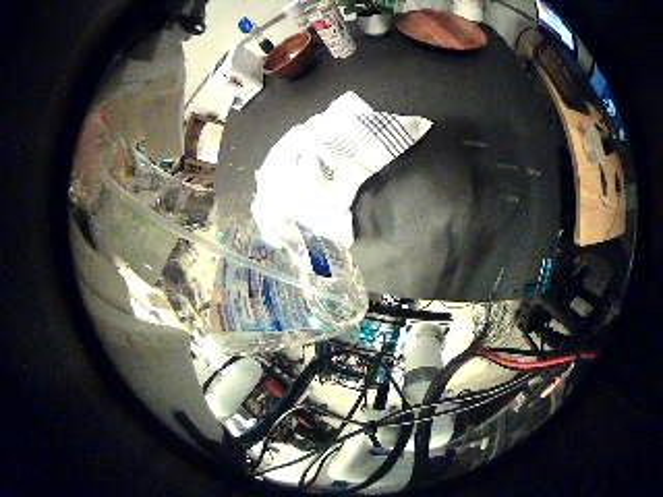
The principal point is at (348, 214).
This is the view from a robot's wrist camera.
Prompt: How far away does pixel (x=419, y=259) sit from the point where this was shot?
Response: about 11.1in

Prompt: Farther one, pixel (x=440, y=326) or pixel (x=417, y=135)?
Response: pixel (x=440, y=326)

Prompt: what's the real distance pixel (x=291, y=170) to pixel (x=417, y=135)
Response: about 10.0in

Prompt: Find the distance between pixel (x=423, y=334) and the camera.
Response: about 13.0in

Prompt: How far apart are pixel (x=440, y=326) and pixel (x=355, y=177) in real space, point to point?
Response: about 17.3in

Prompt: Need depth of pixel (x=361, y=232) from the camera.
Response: about 12.6in

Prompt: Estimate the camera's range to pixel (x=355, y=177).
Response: about 10.3in

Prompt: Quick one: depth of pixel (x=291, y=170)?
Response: about 11.3in

